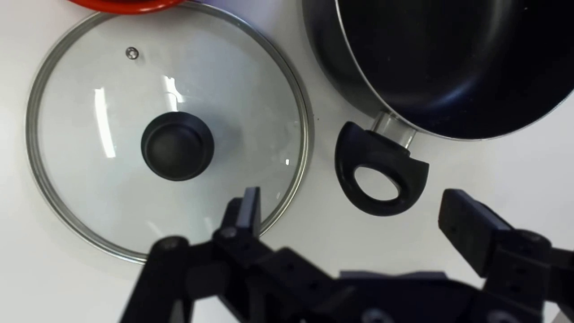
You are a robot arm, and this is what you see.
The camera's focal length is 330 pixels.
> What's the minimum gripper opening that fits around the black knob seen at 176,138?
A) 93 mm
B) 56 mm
B) 56 mm
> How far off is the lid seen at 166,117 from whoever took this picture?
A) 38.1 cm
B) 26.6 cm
B) 26.6 cm
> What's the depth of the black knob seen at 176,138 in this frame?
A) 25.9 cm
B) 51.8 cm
A) 25.9 cm
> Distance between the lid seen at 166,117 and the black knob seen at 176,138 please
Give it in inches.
0.9 in
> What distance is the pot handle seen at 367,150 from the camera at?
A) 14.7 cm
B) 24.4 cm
B) 24.4 cm
